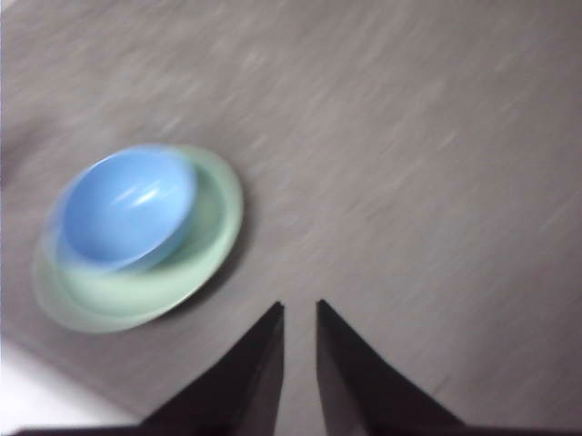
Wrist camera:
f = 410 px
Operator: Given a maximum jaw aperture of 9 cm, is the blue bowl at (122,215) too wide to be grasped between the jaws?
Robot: Yes.
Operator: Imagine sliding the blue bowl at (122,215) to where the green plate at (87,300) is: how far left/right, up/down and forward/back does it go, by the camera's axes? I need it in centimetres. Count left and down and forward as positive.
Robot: (+2.1, +8.4, -3.0)
